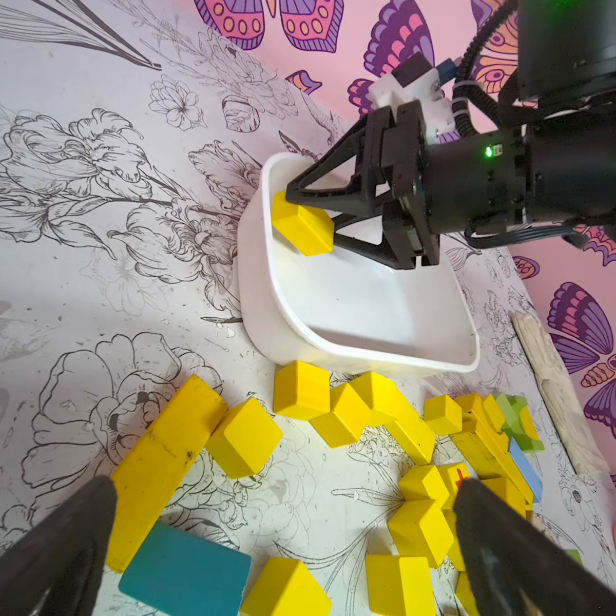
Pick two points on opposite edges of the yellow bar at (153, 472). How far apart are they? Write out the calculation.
Actual size ≈ 3.0 cm
Edges: (128, 455), (177, 488)
Apparent size = √((177 − 128)² + (488 − 455)²) = 59 px
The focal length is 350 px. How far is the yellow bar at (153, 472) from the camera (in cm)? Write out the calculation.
Depth = focal length × actual size ÷ apparent size = 350 × 3.0 ÷ 59 = 17.8 cm
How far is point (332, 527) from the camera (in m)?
0.237
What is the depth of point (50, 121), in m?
0.245
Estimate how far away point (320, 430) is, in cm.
26.0
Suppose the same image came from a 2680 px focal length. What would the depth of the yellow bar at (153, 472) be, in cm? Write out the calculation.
Depth = focal length × actual size ÷ apparent size = 2680 × 3.0 ÷ 59 = 136.3 cm
